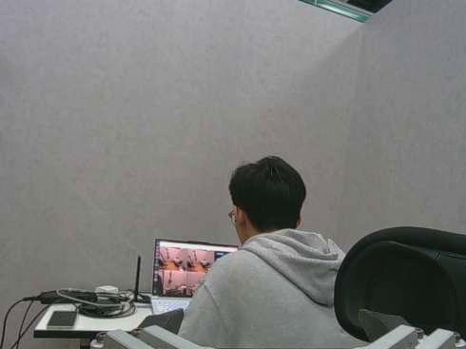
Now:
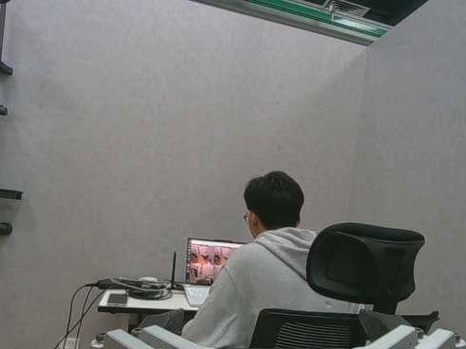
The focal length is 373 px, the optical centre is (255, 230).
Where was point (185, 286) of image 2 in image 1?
[152, 298]
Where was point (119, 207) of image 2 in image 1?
[70, 201]
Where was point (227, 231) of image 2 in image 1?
[203, 230]
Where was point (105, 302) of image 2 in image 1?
[45, 324]
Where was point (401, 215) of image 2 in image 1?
[408, 213]
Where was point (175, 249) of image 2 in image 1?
[140, 253]
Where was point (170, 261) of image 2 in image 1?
[134, 267]
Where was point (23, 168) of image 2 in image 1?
out of view
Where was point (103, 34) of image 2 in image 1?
out of view
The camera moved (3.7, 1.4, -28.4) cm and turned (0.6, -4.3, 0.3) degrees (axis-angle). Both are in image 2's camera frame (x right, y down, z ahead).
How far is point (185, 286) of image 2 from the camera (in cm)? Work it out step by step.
In image 1: (152, 298)
Lens distortion: small
Corrected for the turn = (152, 298) rotated by (-0.6, 4.3, -0.3) degrees = (182, 301)
Disparity in y = 301 - 286 = 15 px
Pixels from centre = 301 - 230 = 71 px
Depth = (focal length * move down - pixels from centre * move ahead) / disparity = (373 * 1.4 - 71 * (-28.4)) / 15 = (522.2 - (-2016.4)) / 15 = 2538.6 / 15 = 169.2 cm
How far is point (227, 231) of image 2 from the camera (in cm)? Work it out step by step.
In image 1: (203, 230)
Lens distortion: small
Corrected for the turn = (203, 230) rotated by (-0.6, 4.3, -0.3) degrees = (231, 234)
Disparity in x = 231 - 227 = 4 px, too small to triangulate
Depth by eye ~ 198.3 cm
